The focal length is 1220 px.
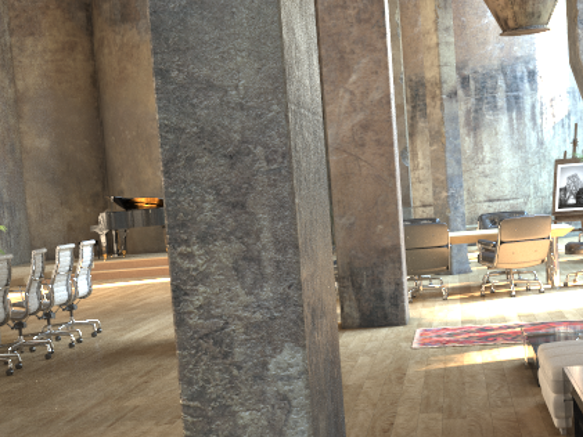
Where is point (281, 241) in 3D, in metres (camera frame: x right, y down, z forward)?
(-0.03, 0.08, 4.07)

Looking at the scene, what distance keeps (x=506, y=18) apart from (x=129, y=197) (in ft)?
31.1

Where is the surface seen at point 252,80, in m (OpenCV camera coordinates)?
(-0.13, -0.45, 4.07)

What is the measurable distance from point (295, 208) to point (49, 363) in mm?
7171

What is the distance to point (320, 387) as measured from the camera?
173 inches

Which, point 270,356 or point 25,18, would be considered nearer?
point 270,356

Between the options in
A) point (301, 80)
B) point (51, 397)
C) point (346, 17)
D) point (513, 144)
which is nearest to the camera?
point (301, 80)

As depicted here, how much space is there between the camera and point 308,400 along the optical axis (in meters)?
4.08

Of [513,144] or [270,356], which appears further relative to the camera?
[513,144]

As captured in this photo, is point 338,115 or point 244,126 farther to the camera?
point 338,115

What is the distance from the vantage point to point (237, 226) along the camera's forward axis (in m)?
4.09

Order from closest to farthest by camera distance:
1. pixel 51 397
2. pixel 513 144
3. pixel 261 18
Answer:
pixel 261 18 → pixel 51 397 → pixel 513 144

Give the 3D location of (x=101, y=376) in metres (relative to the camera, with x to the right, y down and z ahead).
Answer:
(-1.52, 1.27, 9.62)

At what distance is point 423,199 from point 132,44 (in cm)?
693

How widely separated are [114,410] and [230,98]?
434 centimetres

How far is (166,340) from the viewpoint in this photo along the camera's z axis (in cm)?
1187

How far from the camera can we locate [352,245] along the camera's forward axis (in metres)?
11.8

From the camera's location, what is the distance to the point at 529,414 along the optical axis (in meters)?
6.91

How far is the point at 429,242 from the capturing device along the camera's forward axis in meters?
13.8

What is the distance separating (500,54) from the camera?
977 inches

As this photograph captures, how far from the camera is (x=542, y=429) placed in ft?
21.2

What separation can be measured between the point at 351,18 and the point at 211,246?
789cm

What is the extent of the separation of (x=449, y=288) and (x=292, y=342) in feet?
38.0
